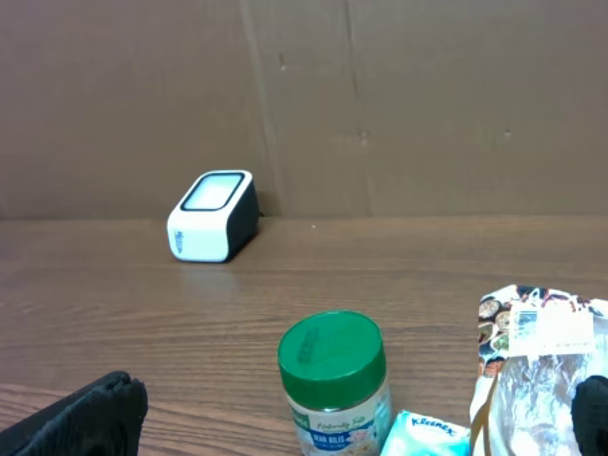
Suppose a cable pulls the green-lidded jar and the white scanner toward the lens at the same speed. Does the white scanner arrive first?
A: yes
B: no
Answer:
B: no
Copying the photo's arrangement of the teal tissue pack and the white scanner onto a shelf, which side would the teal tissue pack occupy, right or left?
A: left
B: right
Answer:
B: right
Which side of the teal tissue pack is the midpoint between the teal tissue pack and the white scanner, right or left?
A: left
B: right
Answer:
A: left
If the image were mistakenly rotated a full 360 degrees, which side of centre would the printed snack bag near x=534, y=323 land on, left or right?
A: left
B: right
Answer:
B: right
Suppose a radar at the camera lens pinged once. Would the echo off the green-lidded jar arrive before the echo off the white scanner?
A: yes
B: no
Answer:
A: yes
